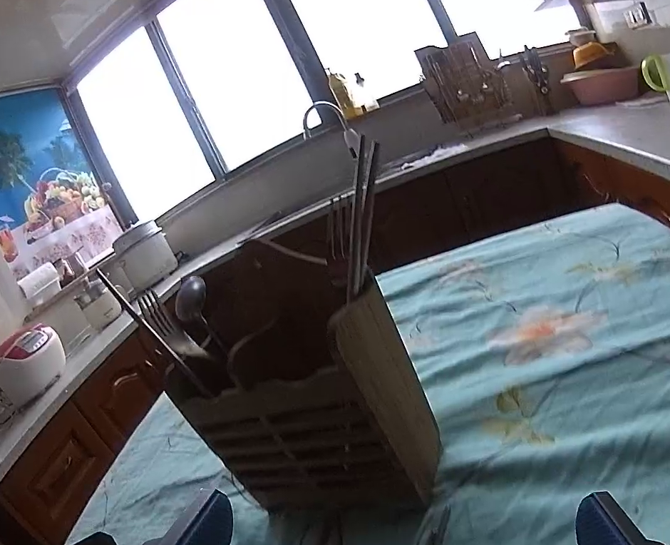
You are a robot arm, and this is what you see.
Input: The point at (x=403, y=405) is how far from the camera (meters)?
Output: 0.250 m.
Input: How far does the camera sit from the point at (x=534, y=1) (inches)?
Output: 58.5 in.
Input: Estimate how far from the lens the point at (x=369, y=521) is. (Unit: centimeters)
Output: 25.1 cm.
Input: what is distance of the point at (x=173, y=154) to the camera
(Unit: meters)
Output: 2.274 m.
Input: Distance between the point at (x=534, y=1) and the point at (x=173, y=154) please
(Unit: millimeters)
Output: 1917 mm.
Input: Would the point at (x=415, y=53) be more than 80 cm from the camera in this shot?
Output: Yes.
